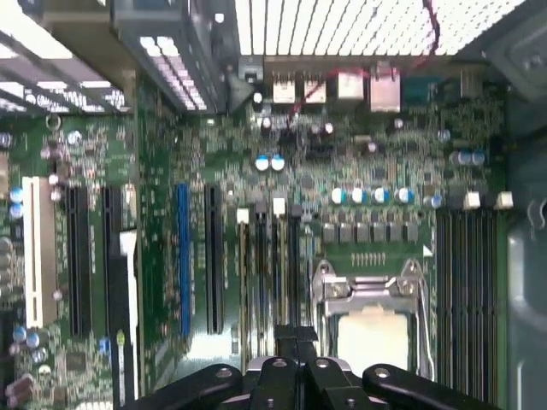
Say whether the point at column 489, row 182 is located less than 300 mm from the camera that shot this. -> yes
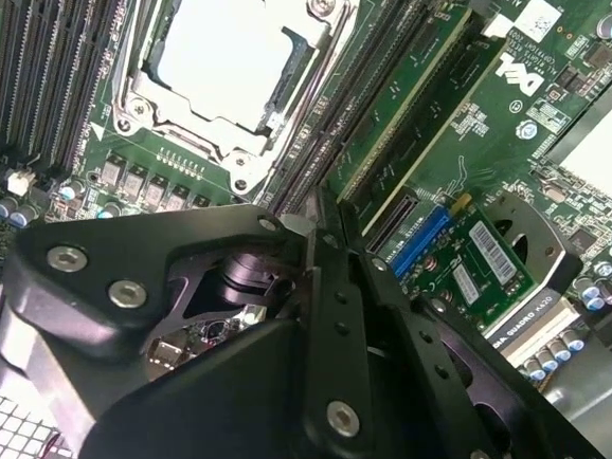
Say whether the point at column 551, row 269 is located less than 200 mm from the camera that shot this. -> yes
